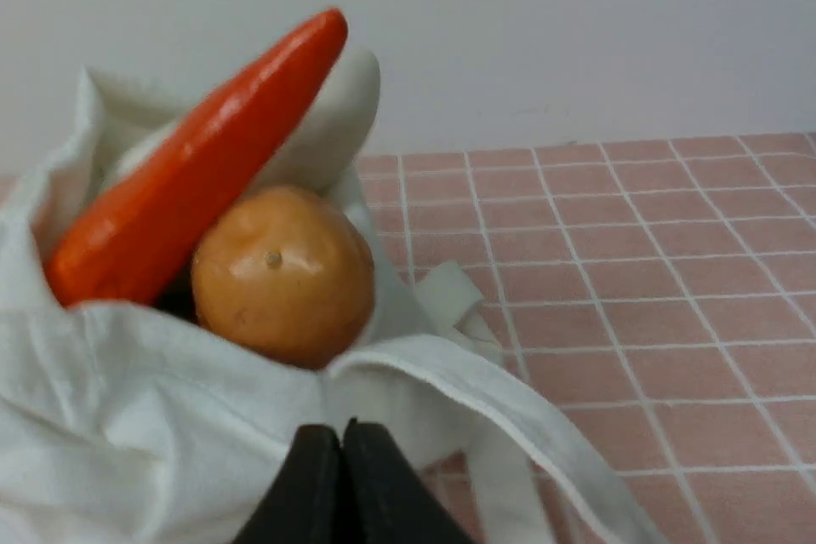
- width across the potato at column 282, row 272: 63mm
- the potato at column 282, row 272 depth from viewpoint: 246mm
- the bag at column 52, row 420 camera range: 241mm
